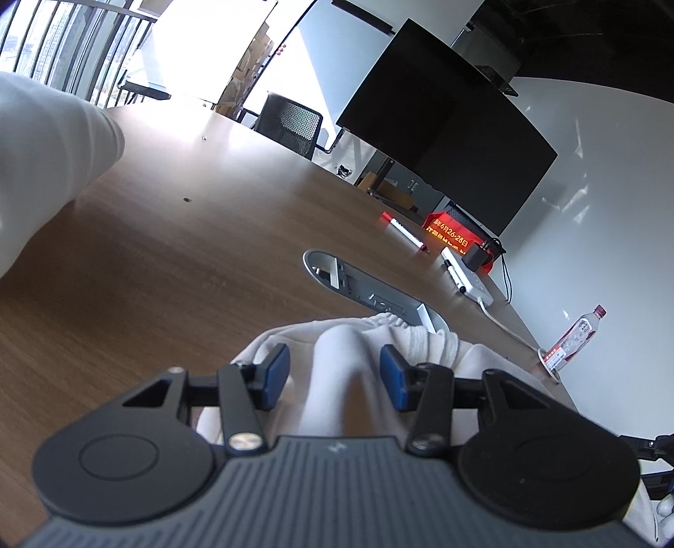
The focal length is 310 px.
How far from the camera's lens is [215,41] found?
1.428 metres

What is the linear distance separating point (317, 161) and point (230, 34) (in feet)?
3.551

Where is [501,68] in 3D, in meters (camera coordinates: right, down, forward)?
(2.352, -3.017, 3.312)

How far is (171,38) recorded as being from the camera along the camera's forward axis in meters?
1.314

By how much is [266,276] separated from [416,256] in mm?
474

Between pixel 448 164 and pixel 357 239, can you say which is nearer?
pixel 357 239

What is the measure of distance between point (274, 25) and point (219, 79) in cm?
56.4

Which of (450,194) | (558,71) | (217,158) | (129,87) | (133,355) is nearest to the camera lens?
(133,355)

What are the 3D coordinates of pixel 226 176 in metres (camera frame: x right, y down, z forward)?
(-0.195, -0.176, 0.503)

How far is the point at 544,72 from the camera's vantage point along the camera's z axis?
8.610 ft

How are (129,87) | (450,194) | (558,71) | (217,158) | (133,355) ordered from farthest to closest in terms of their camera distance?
(558,71)
(450,194)
(129,87)
(217,158)
(133,355)

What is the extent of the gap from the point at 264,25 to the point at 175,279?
2172 mm

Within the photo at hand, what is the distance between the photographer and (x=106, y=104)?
4.729 ft

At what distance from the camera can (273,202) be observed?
20.27 inches

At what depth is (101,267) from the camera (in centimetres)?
20.8

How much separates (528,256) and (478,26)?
325.6 cm

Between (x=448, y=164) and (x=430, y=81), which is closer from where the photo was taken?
(x=430, y=81)

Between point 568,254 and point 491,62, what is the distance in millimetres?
3235

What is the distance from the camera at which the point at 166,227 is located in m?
0.301

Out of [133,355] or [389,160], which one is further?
[389,160]

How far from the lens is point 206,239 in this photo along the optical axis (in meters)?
0.329

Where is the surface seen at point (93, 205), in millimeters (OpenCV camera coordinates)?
(-261, -77, 252)

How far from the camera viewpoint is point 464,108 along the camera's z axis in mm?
1636
